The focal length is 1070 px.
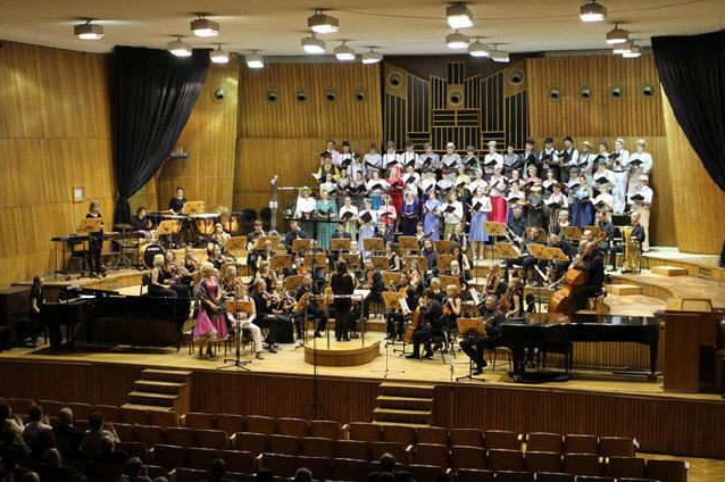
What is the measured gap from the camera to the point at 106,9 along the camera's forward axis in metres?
14.0

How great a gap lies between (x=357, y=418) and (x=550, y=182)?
7.47 metres

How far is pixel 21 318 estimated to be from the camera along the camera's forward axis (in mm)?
16339

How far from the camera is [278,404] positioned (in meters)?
14.3

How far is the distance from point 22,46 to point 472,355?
31.5 feet

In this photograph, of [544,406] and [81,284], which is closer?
[544,406]

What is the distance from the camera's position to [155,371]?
48.3 feet

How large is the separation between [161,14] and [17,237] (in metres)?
5.50

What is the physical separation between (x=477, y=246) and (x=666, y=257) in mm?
3455

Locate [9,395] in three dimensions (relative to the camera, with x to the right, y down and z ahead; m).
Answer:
(-5.04, 2.20, 15.35)

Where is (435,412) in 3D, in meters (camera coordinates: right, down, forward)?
(0.94, 2.19, 13.76)

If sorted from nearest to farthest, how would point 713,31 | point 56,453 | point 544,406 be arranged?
point 56,453 → point 544,406 → point 713,31

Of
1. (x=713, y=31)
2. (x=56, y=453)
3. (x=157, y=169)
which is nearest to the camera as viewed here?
(x=56, y=453)

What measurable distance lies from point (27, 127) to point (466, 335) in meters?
9.01

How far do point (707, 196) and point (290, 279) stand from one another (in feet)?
25.3

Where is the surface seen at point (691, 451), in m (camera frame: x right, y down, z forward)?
(3.98, 2.55, 12.96)

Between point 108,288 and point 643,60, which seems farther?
point 643,60

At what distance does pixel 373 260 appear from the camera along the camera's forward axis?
1656 cm

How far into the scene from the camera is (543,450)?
1121cm

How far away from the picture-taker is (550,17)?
15.4 meters

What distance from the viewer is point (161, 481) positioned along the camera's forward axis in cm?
846

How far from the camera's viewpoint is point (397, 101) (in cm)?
2328

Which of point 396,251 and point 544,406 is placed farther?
point 396,251
